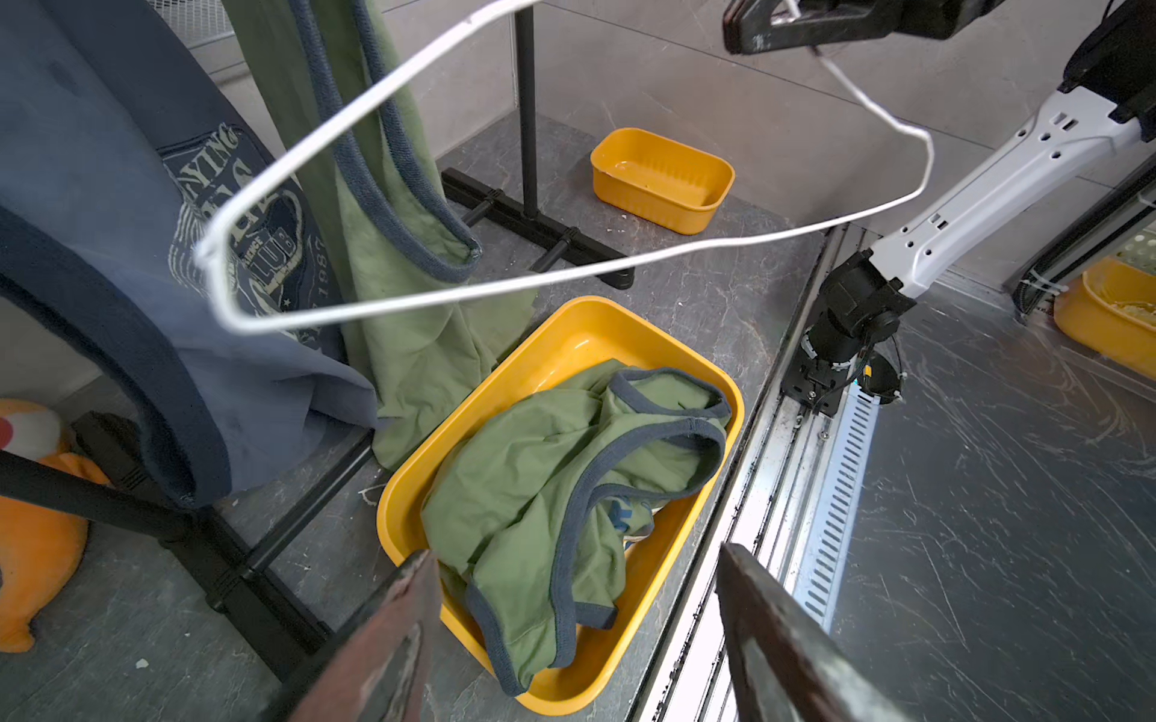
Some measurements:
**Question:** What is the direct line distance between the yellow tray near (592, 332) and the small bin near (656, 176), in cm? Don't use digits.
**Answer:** forty-one centimetres

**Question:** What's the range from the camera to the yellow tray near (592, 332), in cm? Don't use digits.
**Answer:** fifty-five centimetres

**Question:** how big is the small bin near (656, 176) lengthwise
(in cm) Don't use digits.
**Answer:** twenty-five centimetres

